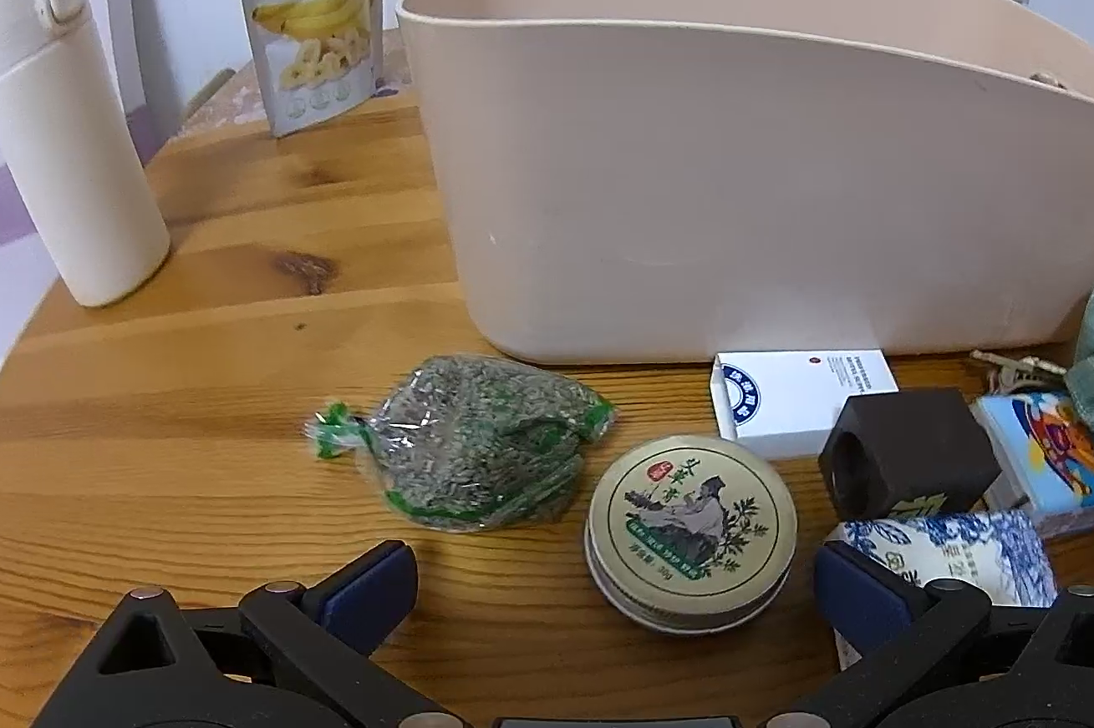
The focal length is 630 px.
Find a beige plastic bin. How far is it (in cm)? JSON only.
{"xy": [693, 147], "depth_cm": 13.3}
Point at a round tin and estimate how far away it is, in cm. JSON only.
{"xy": [693, 523], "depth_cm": 14.8}
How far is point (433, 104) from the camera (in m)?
0.133
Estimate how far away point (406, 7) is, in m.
0.132
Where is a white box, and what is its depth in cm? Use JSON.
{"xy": [776, 403], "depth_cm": 18.0}
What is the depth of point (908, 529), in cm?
14.5
